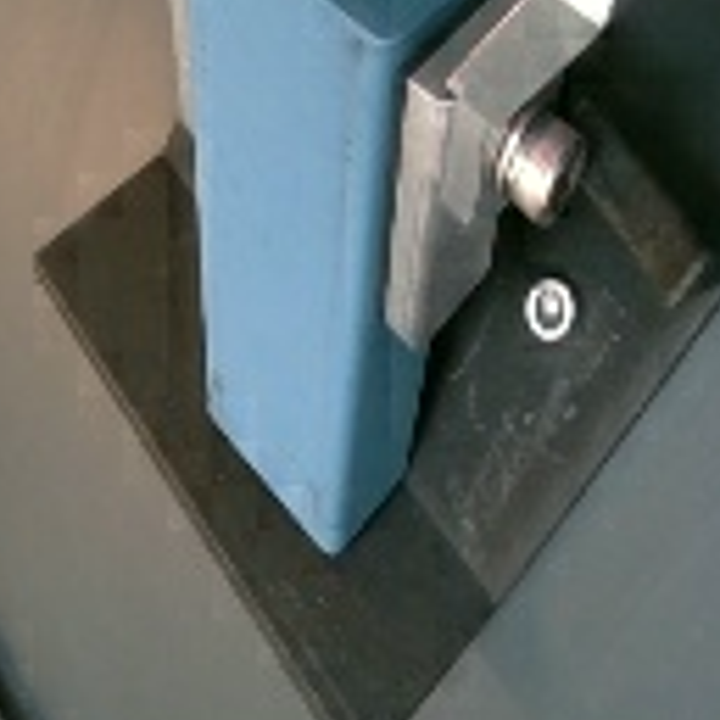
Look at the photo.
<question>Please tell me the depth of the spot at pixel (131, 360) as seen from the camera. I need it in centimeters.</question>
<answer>20.2 cm.</answer>
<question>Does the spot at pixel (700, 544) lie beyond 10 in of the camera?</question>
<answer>No.</answer>
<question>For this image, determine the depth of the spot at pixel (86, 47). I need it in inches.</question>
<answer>9.6 in.</answer>
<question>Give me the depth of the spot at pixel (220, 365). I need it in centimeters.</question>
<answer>17.6 cm.</answer>
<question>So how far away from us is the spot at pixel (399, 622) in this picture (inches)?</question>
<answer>7.4 in.</answer>
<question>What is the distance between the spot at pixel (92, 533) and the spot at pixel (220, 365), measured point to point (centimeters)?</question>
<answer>10.6 cm.</answer>
